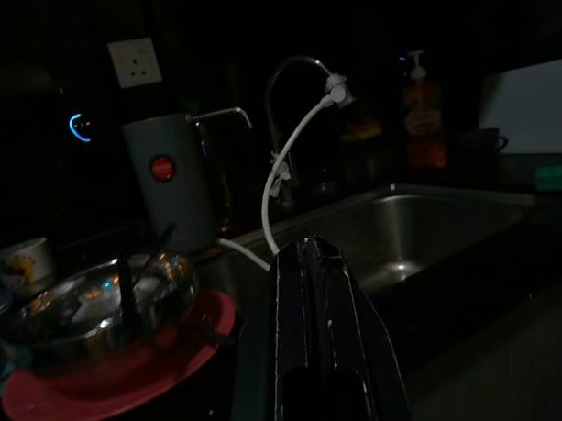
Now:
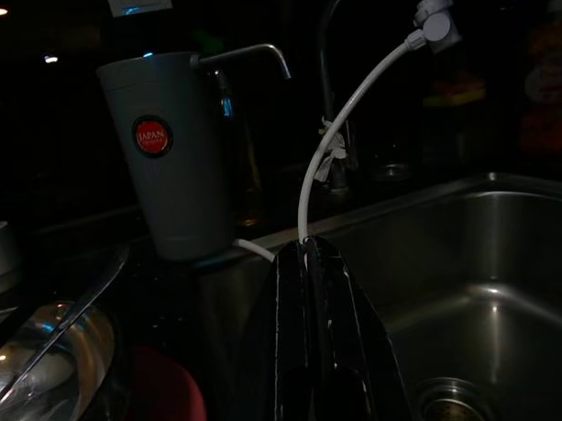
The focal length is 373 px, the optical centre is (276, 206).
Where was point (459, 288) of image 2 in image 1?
[378, 267]
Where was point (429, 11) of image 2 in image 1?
[333, 84]
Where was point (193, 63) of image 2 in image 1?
[188, 120]
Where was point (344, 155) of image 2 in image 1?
[289, 177]
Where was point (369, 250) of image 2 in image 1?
hidden
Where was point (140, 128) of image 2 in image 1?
[155, 163]
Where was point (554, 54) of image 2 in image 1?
[419, 104]
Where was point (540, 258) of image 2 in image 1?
[426, 238]
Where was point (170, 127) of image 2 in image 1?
[174, 162]
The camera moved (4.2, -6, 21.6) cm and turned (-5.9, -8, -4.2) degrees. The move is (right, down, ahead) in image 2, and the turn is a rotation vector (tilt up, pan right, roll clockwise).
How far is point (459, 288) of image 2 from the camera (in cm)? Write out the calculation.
Match in image 1: (378, 267)
Lens distortion: small
With the camera's turn undone = (378, 267) rotated by (5.9, 8, 4.2) degrees = (431, 240)
Disparity in y = 240 - 288 = -48 px
Pixels from centre = 240 - 206 = 34 px
Depth = (focal length · move down - pixels from centre · move ahead) / disparity = (373 · (-6) - 34 · 21.6) / (-48) = (-2238 - 734.4) / (-48) = -2972.4 / (-48) = 61.9 cm
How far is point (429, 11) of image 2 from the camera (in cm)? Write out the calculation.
Match in image 1: (333, 84)
Lens distortion: small
With the camera's turn undone = (333, 84) rotated by (5.9, 8, 4.2) degrees = (402, 42)
Disparity in y = 42 - 11 = 31 px
Pixels from centre = 42 - 206 = -164 px
Depth = (focal length · move down - pixels from centre · move ahead) / disparity = (373 · (-6) - (-164) · 21.6) / 31 = (-2238 - (-3542.4)) / 31 = 1304.4 / 31 = 42.1 cm
